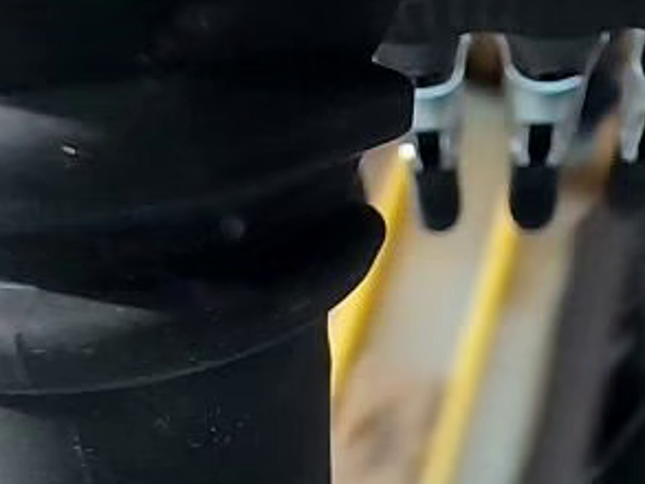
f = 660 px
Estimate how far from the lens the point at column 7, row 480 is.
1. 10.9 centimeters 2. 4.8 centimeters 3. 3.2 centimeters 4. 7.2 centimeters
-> 4.
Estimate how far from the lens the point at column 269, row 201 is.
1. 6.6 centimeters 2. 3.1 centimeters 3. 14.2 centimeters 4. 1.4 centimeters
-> 1.
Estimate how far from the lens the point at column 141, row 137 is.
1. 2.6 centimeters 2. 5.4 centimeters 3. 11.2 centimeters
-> 2.
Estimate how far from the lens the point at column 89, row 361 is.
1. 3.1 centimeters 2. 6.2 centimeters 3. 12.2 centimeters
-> 2.
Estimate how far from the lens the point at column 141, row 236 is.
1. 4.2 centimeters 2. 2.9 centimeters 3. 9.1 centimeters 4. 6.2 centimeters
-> 4.
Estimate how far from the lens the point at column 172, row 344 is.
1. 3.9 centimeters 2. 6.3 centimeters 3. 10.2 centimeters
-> 2.
